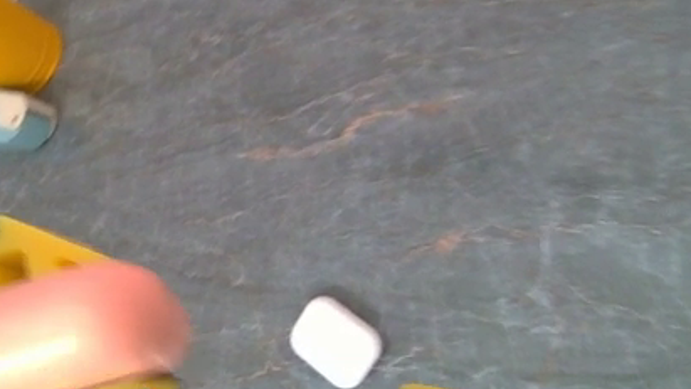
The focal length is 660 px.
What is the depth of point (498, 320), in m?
0.41
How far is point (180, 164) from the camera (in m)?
0.56
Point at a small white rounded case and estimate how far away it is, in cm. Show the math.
Position in the image: (335, 341)
Edge pixels: (300, 316), (371, 370)
Apparent size = √((371 − 300)² + (370 − 316)²) = 89 px
Real size ≈ 5.8 cm
Distance = focal length × real size / apparent size = 660 × 5.8 / 89 = 43.0 cm
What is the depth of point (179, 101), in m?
0.58
